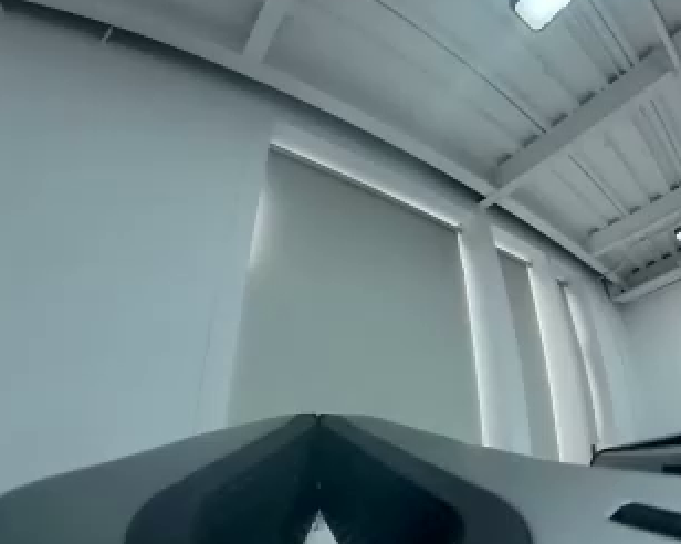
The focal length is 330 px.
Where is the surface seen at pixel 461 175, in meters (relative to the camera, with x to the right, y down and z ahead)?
(0.797, -0.626, 2.074)

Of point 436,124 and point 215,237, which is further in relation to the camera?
point 436,124

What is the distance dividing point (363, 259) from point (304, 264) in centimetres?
36.7

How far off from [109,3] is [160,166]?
36.18 inches

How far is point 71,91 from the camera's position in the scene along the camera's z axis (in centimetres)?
101.6

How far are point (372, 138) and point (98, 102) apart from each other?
1506mm

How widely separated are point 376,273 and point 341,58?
115.3 cm

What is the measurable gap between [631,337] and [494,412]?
3039 mm

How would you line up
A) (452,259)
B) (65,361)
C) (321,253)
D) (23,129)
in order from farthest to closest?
(452,259) → (321,253) → (23,129) → (65,361)

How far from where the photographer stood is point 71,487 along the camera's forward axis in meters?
0.055

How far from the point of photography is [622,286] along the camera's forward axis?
3466 millimetres

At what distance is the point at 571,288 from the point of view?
9.959 ft

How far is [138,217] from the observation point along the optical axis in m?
1.026

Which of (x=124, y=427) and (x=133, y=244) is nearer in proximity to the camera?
(x=124, y=427)

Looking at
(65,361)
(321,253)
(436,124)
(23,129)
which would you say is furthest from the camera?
(436,124)

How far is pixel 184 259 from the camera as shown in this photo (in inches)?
42.08

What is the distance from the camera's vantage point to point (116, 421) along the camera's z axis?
777 millimetres

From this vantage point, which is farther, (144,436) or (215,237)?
(215,237)

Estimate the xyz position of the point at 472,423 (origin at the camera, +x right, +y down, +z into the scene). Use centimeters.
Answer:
(73.1, 84.7, 172.4)

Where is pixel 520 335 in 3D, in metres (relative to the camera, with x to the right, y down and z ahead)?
(1.324, 0.475, 2.292)

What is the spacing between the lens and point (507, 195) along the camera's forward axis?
2235 mm

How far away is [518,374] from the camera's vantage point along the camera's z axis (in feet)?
6.075

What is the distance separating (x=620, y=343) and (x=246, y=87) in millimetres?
4337
